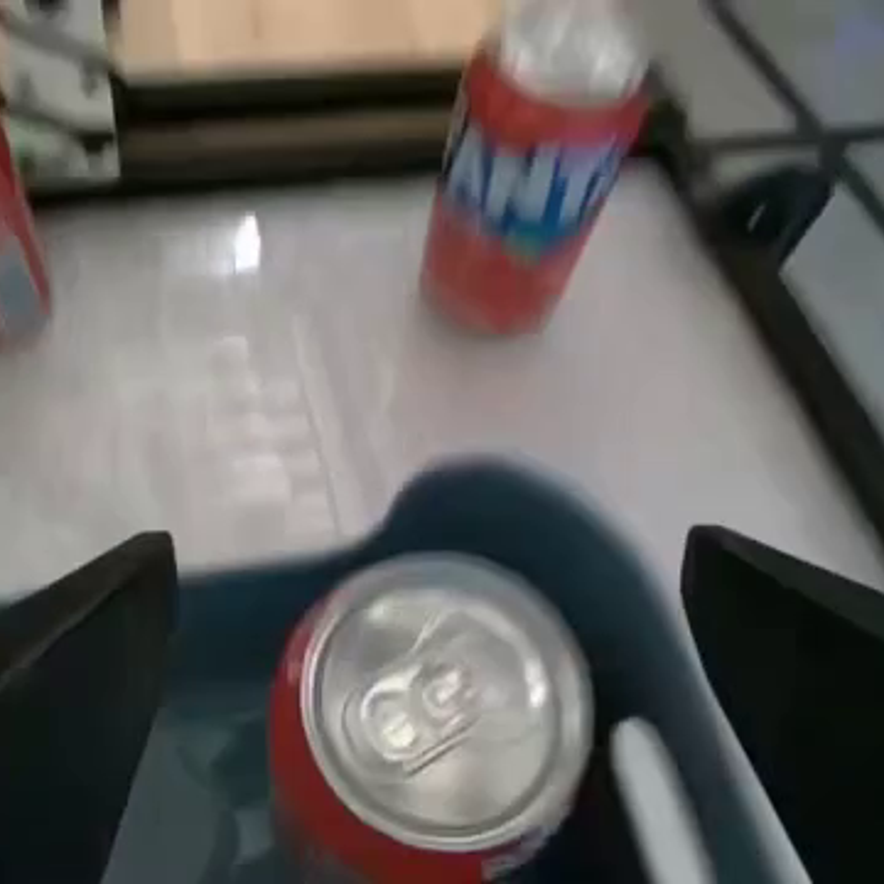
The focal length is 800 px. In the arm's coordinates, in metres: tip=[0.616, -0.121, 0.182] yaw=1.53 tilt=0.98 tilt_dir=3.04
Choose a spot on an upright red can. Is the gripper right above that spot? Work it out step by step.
Upright red can: at (433, 713)
Where the gripper would land: (395, 701)
Offset right in the picture ≈ 0.007 m
Offset up in the picture ≈ -0.002 m
Picture right, in the arm's axes = (cos(yaw), sin(yaw)) = (cos(1.53), sin(1.53)) = (0.041, 0.999)
Picture up, in the arm's axes = (-sin(yaw), cos(yaw)) = (-0.999, 0.041)
Move = offset right × picture right + offset up × picture up = 0.007 × (0.041, 0.999) + (-0.002) × (-0.999, 0.041) = (0.002, 0.007) m
New position = tip + move = (0.616, -0.121) + (0.002, 0.007) = (0.618, -0.114) m
Length of the move = √(0.002² + 0.007²) = 0.007 m
Lined up (within 0.02 m)? 0.007 < 0.02, so yes
